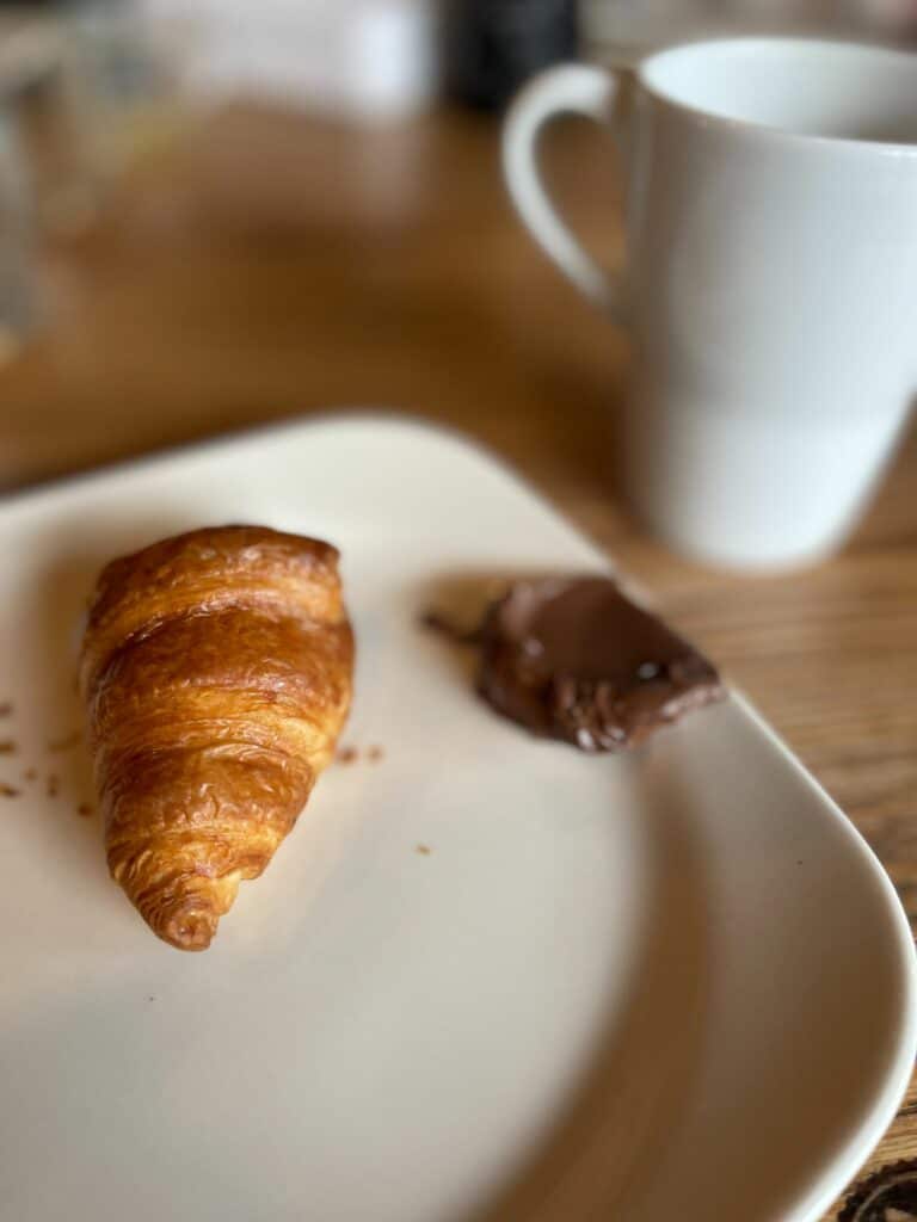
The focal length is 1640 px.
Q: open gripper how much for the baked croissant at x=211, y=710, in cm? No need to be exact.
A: 5 centimetres.
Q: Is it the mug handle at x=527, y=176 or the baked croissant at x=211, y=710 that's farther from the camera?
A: The mug handle.
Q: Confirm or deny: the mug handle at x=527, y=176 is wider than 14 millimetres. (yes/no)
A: Yes.
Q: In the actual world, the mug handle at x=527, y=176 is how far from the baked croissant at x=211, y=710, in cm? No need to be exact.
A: 15 centimetres.
